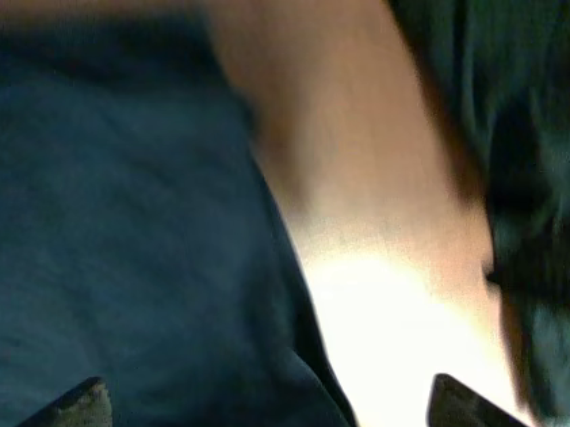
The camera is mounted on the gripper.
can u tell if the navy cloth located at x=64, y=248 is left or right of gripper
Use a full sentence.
With the gripper as reference, the navy cloth located at x=64, y=248 sits to the left.

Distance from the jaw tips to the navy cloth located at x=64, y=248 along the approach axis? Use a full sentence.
The navy cloth located at x=64, y=248 lies ahead of the gripper tips, along the gripper axis, by 5.1 inches.

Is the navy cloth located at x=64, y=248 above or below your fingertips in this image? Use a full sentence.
The navy cloth located at x=64, y=248 appears above the fingertips in the image.

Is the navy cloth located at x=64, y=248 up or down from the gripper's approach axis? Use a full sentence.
In the gripper's own frame, the vertical direction toward the navy cloth located at x=64, y=248 is down.

